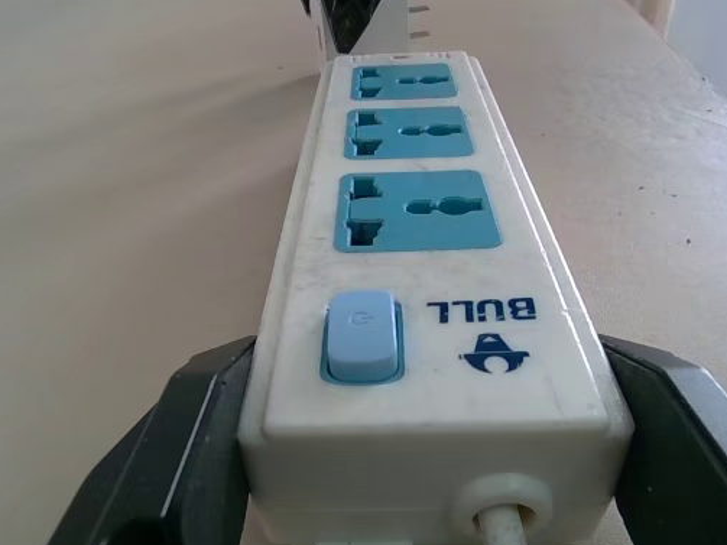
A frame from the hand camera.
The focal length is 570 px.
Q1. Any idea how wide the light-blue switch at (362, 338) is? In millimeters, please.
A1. about 11mm

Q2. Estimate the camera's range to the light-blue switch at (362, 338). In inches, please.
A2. about 3.4in

